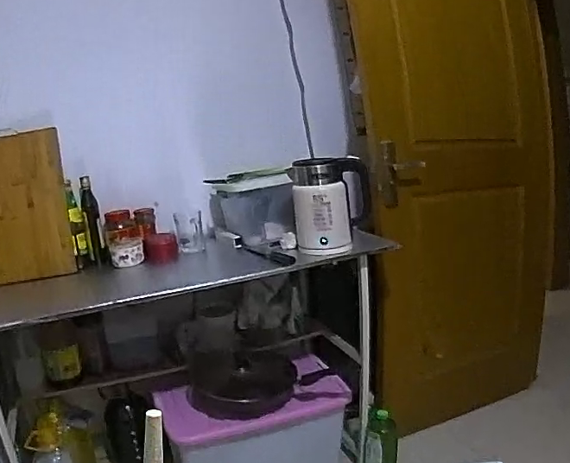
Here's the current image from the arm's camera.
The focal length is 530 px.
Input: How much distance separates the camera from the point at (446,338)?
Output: 1739mm
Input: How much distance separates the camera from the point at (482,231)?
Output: 1735mm
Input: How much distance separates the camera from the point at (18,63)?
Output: 1411mm
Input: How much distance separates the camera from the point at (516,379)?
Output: 1983mm
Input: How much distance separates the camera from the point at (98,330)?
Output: 1473mm
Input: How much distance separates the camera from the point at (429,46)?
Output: 1546mm
